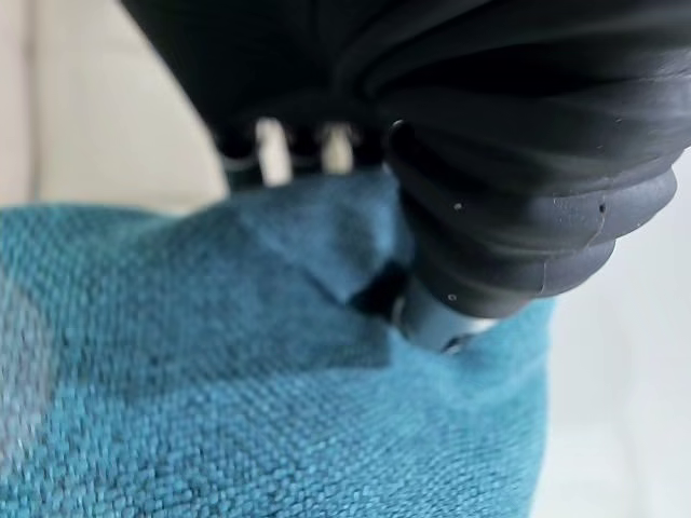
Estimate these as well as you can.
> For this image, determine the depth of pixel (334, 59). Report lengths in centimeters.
Looks like 6.7 cm.
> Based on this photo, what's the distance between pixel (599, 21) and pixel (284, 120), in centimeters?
I'd say 7.2 cm.
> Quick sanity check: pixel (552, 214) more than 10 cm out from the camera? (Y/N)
N
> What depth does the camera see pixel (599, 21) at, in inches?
Estimated at 1.7 in.
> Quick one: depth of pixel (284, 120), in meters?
About 0.094 m.
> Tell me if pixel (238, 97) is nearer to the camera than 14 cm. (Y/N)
Y
